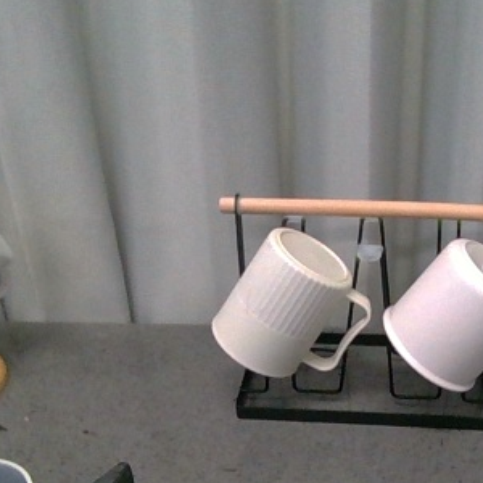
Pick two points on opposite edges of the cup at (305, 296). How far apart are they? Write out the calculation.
Real size ~ 11.3 cm
Opposite edges: (256, 371), (334, 254)
Apparent size = sqrt((334 - 256)**2 + (371 - 254)**2) = 141 px
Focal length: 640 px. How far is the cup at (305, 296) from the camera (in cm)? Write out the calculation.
Depth = focal length * real size / apparent size = 640 * 11.3 / 141 = 51.3 cm
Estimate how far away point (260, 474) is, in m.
0.506
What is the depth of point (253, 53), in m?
0.570
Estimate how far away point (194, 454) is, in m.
0.526
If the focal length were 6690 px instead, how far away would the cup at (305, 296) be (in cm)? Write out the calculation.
Depth = focal length * real size / apparent size = 6690 * 11.3 / 141 = 536.1 cm
